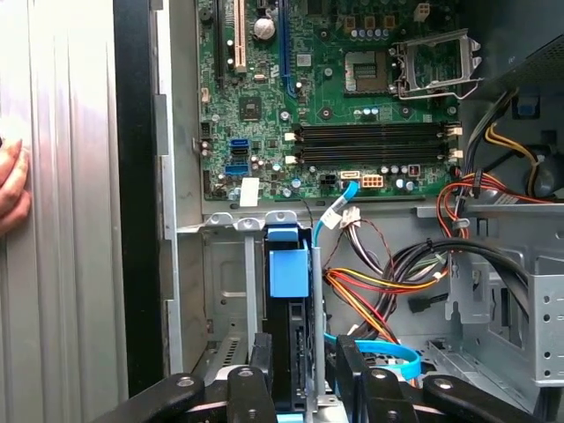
| depth at the spot at [296, 198] | 33.3 centimetres |
| depth to the spot at [218, 15] | 32.5 centimetres |
| depth at the spot at [78, 285] | 35.7 centimetres |
| the spot at [93, 341] camera distance | 35.7 centimetres |
| the spot at [263, 327] camera range | 19.7 centimetres |
